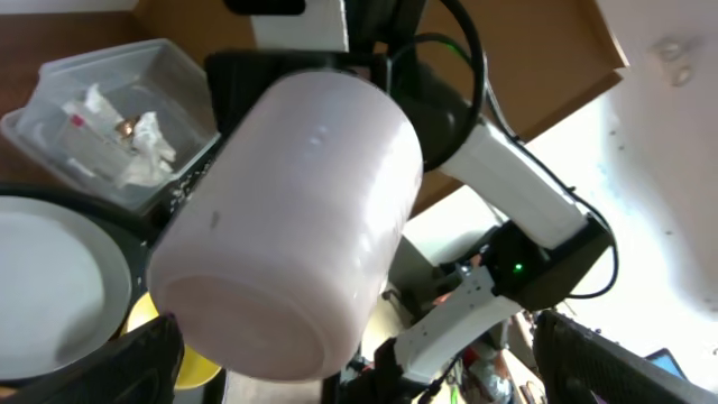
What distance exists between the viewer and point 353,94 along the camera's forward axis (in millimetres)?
115

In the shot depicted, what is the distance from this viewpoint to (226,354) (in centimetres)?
10.3

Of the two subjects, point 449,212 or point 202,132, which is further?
point 449,212

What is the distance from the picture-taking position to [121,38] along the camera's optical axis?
72.0cm

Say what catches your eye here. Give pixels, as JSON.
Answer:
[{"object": "cup", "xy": [291, 213]}]

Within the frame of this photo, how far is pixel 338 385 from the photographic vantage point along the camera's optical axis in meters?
0.602

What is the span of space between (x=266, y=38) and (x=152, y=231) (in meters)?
0.399

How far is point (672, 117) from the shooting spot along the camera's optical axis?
7.859 ft

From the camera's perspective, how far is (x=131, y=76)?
2.144ft

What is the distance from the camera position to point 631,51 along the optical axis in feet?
7.413

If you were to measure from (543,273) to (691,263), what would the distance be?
3.409 meters

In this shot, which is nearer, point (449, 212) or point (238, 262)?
point (238, 262)

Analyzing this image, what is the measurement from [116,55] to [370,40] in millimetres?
478

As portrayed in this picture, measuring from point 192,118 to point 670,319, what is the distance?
12.655 ft

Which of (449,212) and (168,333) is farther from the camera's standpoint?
(449,212)

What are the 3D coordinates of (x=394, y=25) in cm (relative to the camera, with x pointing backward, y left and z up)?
(-25.5, -2.4, 12.5)

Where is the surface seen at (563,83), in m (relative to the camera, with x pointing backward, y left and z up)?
(-0.796, -0.449, 0.263)

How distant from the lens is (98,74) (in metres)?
0.530
